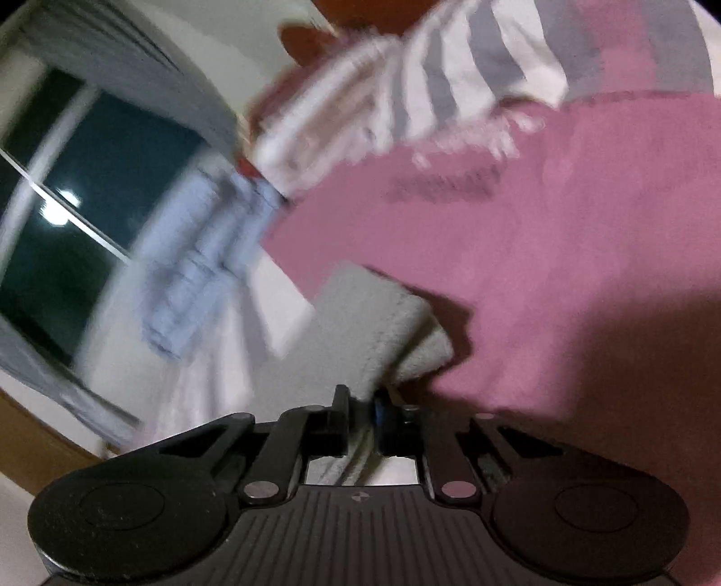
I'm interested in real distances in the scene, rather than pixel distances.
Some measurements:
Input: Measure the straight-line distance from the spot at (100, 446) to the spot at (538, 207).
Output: 2.385 metres
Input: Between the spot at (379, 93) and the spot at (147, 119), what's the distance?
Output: 1.643 metres
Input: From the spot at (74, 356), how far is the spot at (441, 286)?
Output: 2.175 metres
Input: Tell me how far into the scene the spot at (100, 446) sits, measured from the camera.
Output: 1.532 metres
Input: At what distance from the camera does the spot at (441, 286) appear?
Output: 0.193 metres
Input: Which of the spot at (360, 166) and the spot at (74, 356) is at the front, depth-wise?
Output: the spot at (360, 166)
